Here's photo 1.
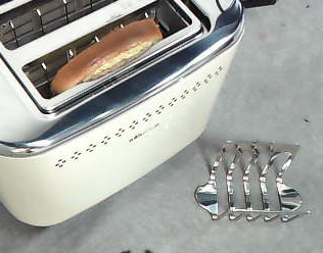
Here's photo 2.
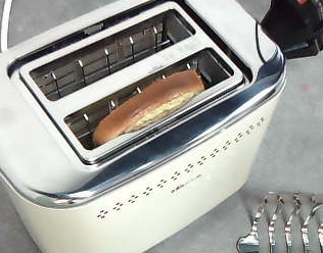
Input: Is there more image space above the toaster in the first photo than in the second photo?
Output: no
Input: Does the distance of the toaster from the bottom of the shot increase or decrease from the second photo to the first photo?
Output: increase
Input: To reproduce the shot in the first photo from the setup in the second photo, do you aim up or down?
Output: down
